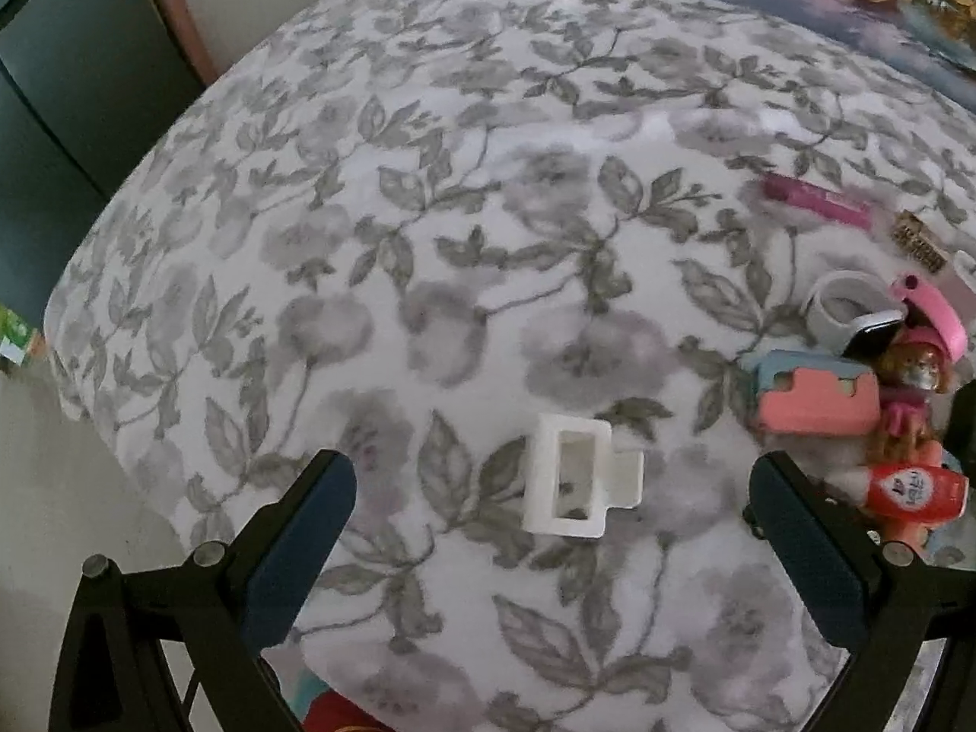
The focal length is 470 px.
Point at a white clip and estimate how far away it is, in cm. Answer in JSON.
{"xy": [579, 475], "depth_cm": 20.8}
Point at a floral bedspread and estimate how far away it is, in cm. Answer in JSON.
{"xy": [473, 201], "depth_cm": 28.6}
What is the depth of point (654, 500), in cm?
20.1
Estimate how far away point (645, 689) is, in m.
0.159
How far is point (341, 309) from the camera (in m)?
0.258
